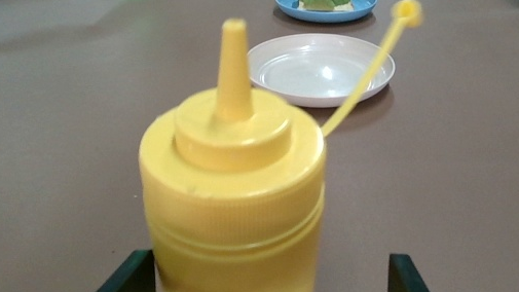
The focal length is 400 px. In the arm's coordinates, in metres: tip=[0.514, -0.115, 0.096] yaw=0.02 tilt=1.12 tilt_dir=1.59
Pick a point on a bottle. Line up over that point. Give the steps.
Bottle: pixel (232, 208)
Where the gripper would land: (275, 261)
Error right in the picture ≈ -0.008 m
Error up in the picture ≈ -0.028 m (measured in the arm's xy plane; from this camera angle, the point appears above the landing spot)
Picture right, in the arm's axes = (cos(yaw), sin(yaw)) = (cos(0.02), sin(0.02)) = (1.000, 0.020)
Picture up, in the arm's axes = (-sin(yaw), cos(yaw)) = (-0.020, 1.000)
Move = error right * picture right + error up * picture up = -0.008 * (1.000, 0.020) + (-0.028) * (-0.020, 1.000) = (-0.007, -0.028) m
Target = tip + move = (0.514, -0.115) + (-0.007, -0.028) = (0.507, -0.143) m
Length of the move = sqrt((-0.007)^2 + (-0.028)^2) = 0.029 m
Already lined up (within 0.02 m)? 0.029 >= 0.02, so no
